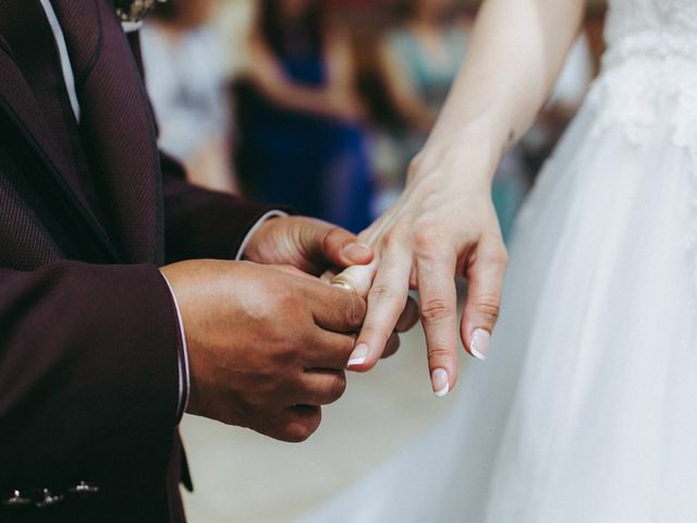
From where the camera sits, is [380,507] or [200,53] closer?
[380,507]

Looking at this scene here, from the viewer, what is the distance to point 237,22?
9.42ft

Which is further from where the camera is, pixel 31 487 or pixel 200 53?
pixel 200 53

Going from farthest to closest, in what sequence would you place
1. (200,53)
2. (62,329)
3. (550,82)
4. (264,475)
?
(200,53), (264,475), (550,82), (62,329)

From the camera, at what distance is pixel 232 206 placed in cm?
106

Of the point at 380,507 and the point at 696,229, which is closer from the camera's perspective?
the point at 696,229

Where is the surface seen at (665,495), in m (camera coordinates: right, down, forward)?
(0.31, 0.23, 0.74)

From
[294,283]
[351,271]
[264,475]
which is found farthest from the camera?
[264,475]

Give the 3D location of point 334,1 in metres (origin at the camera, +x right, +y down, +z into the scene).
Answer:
(-0.06, -1.12, 3.25)

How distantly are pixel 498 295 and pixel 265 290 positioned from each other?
30 centimetres

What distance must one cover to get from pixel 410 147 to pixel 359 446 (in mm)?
1679

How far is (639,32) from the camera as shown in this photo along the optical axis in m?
0.96

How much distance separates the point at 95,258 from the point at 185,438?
1582mm

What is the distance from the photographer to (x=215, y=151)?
288cm

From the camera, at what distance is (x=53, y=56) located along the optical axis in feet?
2.48

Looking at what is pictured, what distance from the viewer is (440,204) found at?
93 cm

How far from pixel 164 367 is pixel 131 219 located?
0.69ft

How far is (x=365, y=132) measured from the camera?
3.29m

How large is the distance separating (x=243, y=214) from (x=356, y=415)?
1.46 metres

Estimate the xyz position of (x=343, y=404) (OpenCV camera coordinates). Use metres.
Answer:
(-0.02, 0.47, 2.45)

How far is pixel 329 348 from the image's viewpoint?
0.76m

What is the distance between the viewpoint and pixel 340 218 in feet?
10.6

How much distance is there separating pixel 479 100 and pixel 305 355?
0.47 metres
